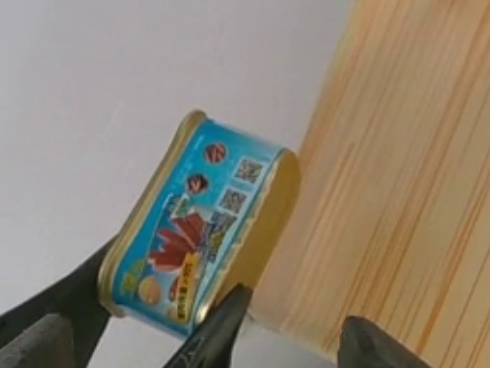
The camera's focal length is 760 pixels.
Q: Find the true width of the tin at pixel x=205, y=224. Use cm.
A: 6.0cm
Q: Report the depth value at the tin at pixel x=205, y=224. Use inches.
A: Maybe 12.5in.
